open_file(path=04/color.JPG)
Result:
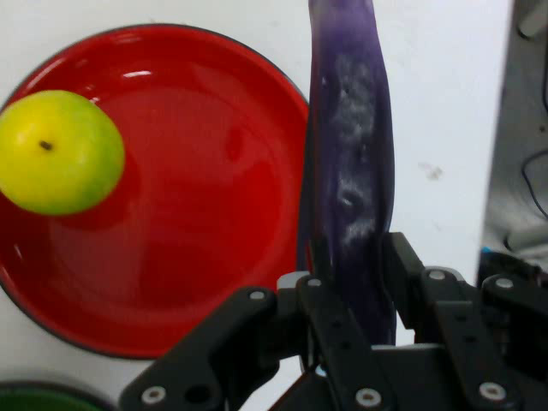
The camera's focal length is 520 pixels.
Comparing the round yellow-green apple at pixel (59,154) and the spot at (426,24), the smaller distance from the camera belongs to the round yellow-green apple at pixel (59,154).
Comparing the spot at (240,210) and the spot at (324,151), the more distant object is the spot at (240,210).
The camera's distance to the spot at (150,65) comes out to 40.8 centimeters.
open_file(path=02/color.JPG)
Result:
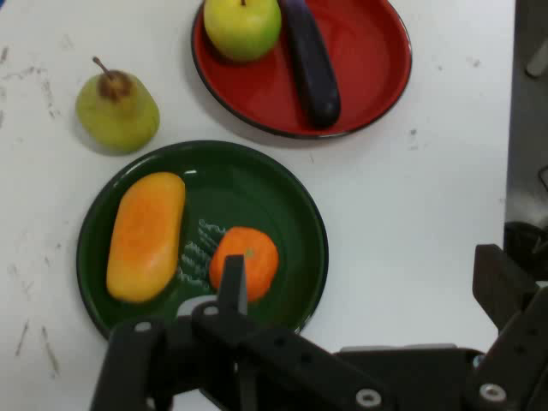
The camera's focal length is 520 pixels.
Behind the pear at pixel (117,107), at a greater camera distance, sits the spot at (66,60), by 11.3 centimeters.
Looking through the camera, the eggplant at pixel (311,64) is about 54.4 centimeters away.
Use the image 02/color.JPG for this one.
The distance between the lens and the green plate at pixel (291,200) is 50.1 centimeters.
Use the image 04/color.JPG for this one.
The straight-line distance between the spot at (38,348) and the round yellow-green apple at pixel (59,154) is 14.0 centimeters.
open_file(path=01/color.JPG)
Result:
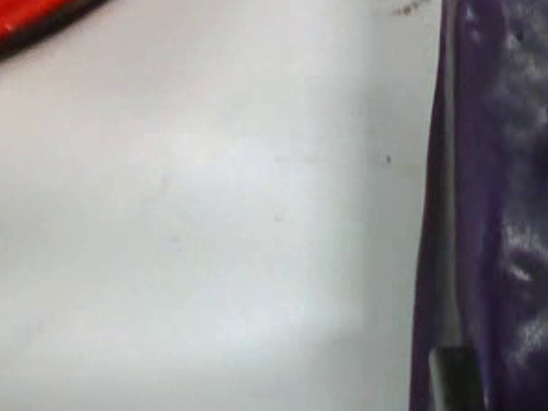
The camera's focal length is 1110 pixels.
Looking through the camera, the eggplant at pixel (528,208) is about 19.6 centimeters away.
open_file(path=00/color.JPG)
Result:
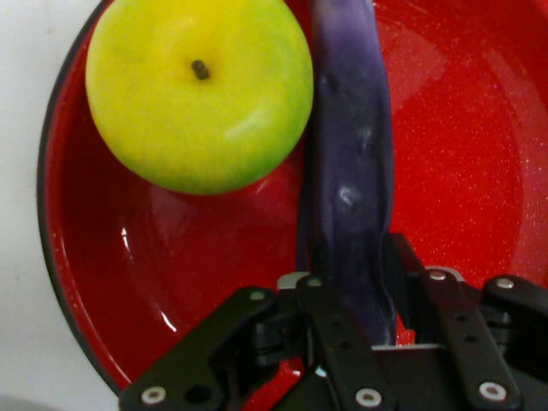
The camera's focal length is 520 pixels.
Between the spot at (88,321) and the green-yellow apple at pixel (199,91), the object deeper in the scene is the spot at (88,321).
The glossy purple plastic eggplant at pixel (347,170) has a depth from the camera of 18.8 centimeters.
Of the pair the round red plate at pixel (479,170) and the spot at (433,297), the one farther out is the round red plate at pixel (479,170).
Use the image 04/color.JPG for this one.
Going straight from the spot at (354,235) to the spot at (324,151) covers 3.4 centimeters.
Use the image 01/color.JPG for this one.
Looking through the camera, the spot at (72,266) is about 26.3 centimeters away.
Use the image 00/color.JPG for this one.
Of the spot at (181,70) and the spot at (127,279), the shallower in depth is the spot at (181,70).
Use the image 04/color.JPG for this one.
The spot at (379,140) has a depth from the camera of 20.1 centimeters.
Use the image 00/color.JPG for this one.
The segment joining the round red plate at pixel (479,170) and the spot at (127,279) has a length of 16.7 centimeters.
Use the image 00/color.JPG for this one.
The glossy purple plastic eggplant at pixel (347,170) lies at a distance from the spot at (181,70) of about 6.8 centimeters.
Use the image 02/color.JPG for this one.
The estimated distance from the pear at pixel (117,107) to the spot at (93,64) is 14.5 centimeters.
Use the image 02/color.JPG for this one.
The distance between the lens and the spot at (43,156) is 52.0 centimeters.
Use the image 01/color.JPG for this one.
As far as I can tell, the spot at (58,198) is 26.6 centimeters from the camera.
